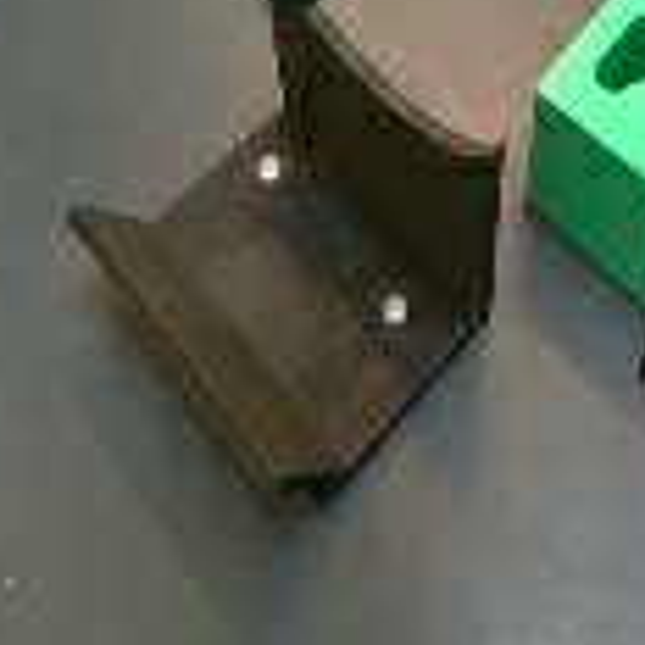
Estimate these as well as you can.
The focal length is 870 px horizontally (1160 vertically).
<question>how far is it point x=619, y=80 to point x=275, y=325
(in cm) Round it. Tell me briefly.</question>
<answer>~16 cm</answer>
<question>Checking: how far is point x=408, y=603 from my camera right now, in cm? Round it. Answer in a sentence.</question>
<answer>Point x=408, y=603 sits about 29 cm away.</answer>
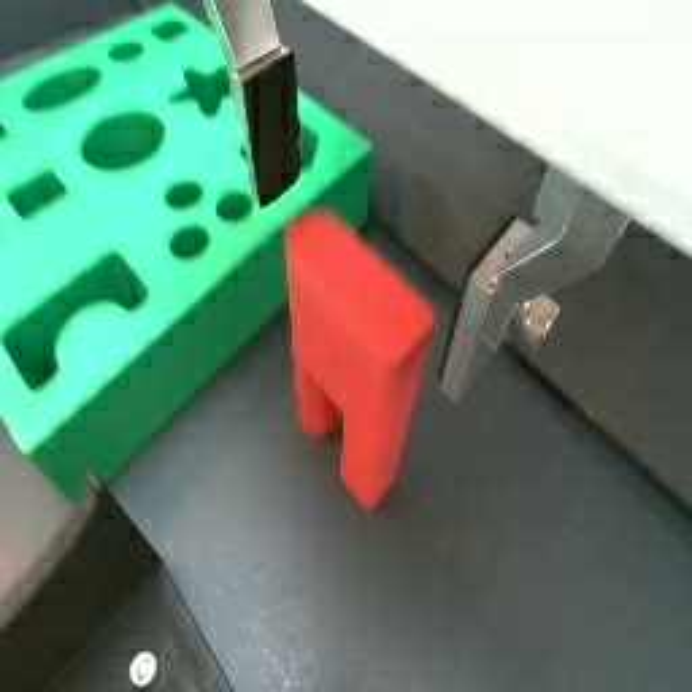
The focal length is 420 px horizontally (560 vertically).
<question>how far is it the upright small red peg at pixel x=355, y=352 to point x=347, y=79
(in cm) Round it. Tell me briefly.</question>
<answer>~23 cm</answer>
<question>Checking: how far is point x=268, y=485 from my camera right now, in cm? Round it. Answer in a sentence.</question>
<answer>Point x=268, y=485 sits about 22 cm away.</answer>
